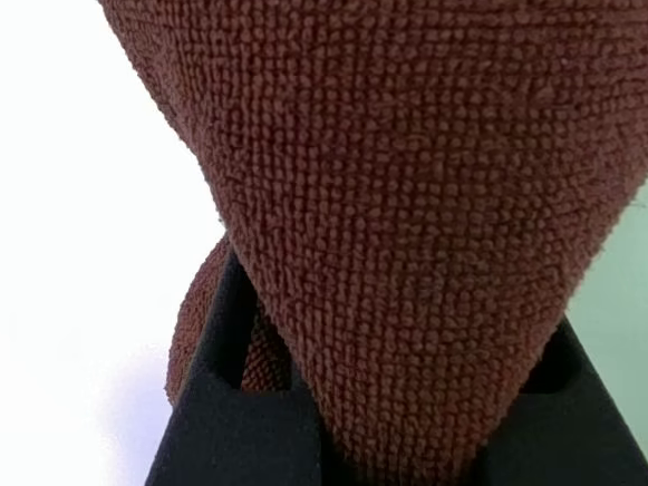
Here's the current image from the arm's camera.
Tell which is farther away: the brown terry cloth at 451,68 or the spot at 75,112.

The spot at 75,112.

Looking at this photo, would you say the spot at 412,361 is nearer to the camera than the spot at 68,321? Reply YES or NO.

YES.

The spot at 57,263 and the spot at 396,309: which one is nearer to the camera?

The spot at 396,309.

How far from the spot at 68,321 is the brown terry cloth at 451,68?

36 cm.

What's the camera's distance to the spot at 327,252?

7 cm.

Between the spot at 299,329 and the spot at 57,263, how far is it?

34 cm.

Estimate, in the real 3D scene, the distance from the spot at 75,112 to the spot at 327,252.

34 cm.

